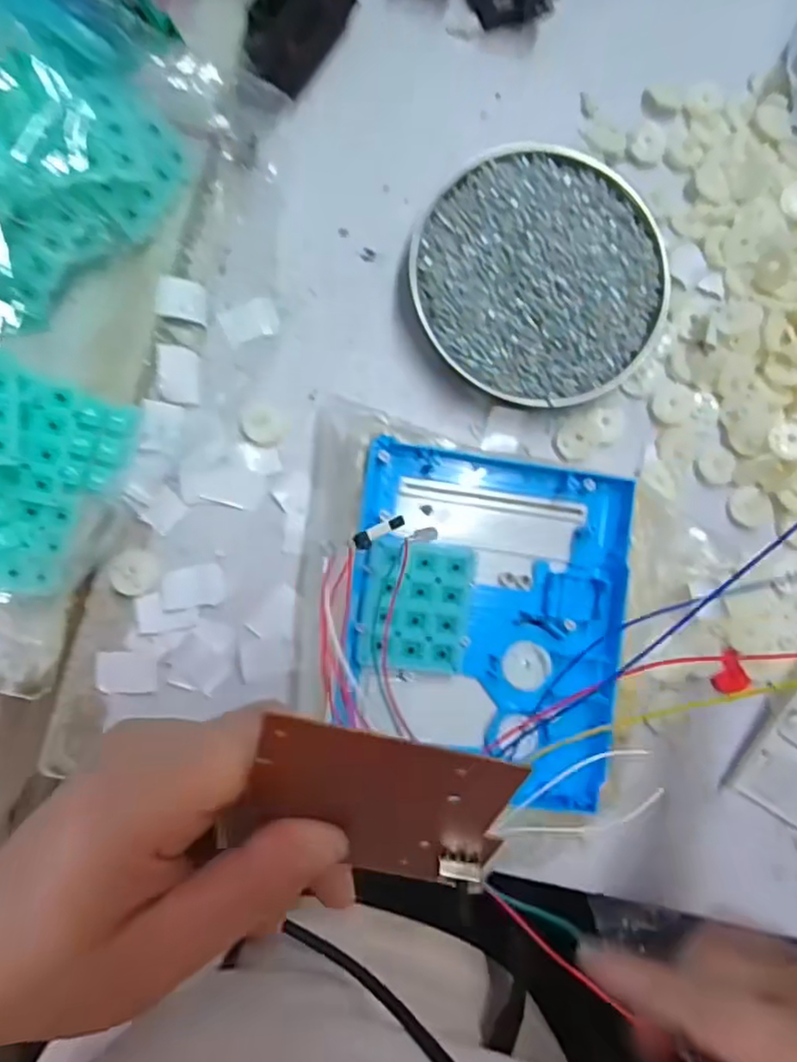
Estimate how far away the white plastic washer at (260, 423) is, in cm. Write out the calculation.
Edge pixels: (239, 426), (286, 426)
Actual span: about 2.5 cm
Span in the image = 286 - 239 = 47 px
Focal length: about 640 px
Distance from the camera = focal length * actual span / span in the image = 640 * 2.5 / 47 = 34.0 cm
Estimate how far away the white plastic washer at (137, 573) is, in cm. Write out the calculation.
Edge pixels: (108, 573), (160, 573)
Actual span: about 2.7 cm
Span in the image = 160 - 108 = 52 px
Distance from the camera = focal length * actual span / span in the image = 640 * 2.7 / 52 = 33.2 cm
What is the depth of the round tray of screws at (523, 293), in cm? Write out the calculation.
Edge pixels: (534, 143), (534, 409)
Actual span: about 14.3 cm
Span in the image = 409 - 143 = 266 px
Distance from the camera = focal length * actual span / span in the image = 640 * 14.3 / 266 = 34.4 cm
